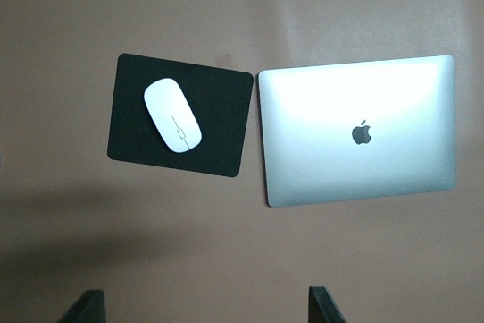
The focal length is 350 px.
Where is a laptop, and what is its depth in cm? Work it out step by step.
Position in the image: (357, 130)
Edge pixels: (262, 139), (453, 123)
Apparent span = √((453 − 262)² + (139 − 123)²) = 192 px
Real span ≈ 30.2 cm
Distance from the camera = focal length × real span / apparent span = 350 × 30.2 / 192 = 55.1 cm
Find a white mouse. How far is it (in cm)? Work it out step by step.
Position in the image: (165, 100)
Edge pixels: (155, 81), (189, 149)
Apparent span = √((189 − 155)² + (149 − 81)²) = 76 px
Real span ≈ 11.1 cm
Distance from the camera = focal length × real span / apparent span = 350 × 11.1 / 76 = 51.1 cm
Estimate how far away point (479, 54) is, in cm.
52.9
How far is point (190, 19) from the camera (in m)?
0.51
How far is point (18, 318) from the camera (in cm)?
56.2
